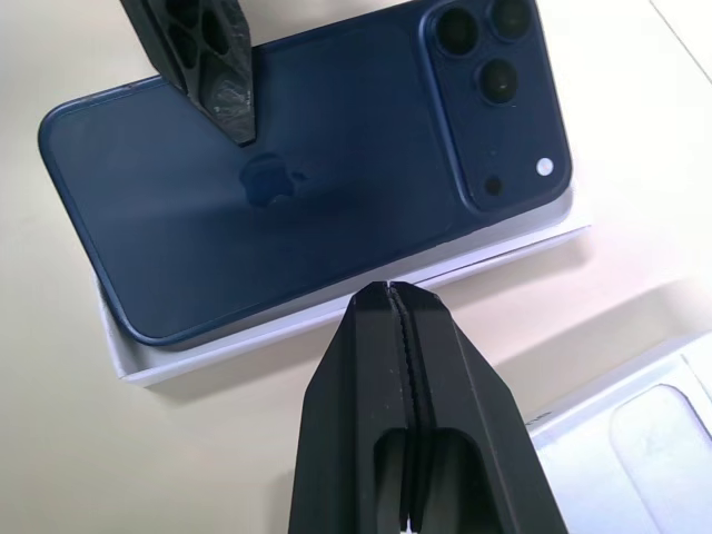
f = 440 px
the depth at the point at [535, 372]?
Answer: 15.7 cm.
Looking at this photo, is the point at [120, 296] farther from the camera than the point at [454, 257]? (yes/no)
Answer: No.
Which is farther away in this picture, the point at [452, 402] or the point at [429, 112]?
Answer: The point at [429, 112].
